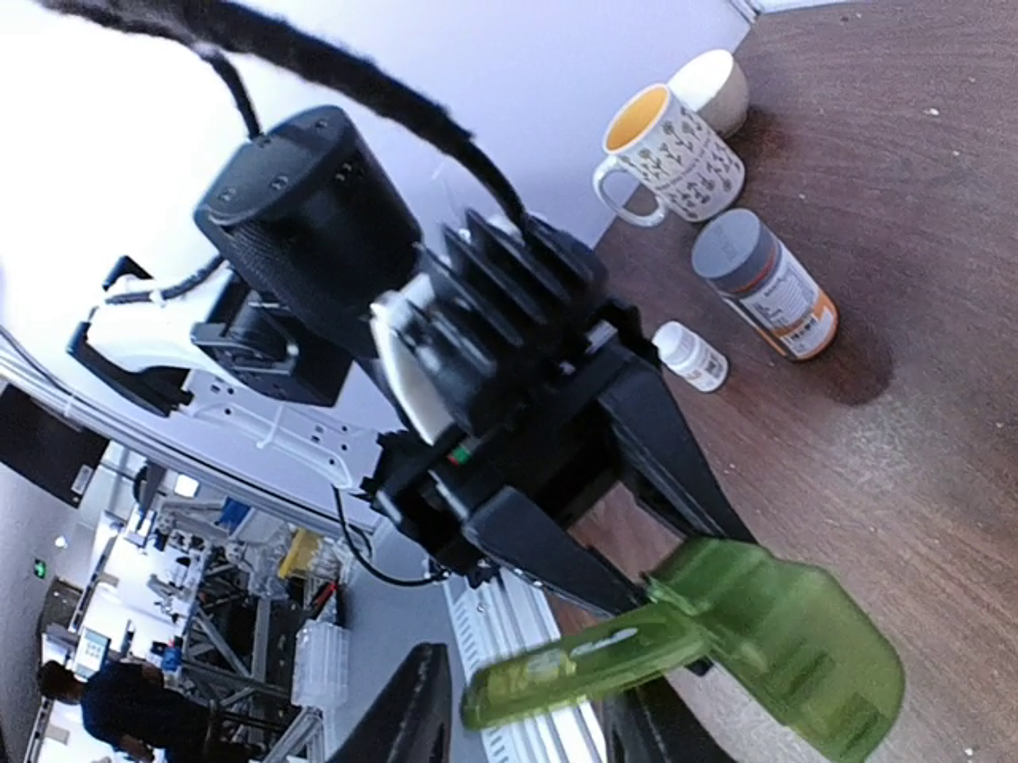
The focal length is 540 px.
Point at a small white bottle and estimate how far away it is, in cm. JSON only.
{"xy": [684, 350], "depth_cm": 37.9}
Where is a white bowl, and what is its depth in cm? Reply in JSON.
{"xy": [711, 86], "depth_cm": 49.6}
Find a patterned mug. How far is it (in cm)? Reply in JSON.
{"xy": [659, 142], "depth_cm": 43.0}
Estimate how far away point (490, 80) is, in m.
0.601
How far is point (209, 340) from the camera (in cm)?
24.0
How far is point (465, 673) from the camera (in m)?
0.479
